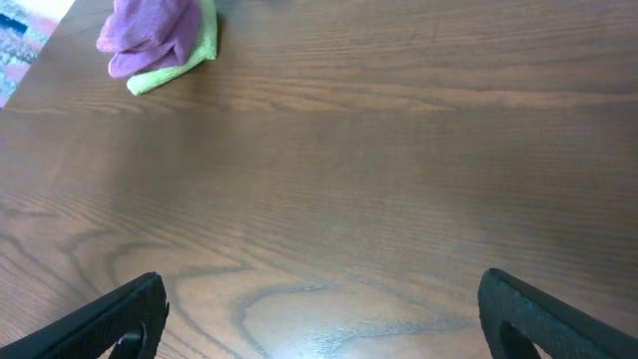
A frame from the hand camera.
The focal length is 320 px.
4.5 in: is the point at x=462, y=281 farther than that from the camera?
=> Yes
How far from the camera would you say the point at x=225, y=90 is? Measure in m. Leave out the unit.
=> 0.439
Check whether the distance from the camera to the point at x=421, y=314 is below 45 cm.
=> Yes
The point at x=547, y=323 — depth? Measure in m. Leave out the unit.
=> 0.068
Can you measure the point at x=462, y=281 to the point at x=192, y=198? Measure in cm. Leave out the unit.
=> 29.7
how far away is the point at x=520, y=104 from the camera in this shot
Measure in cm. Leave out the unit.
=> 27.4
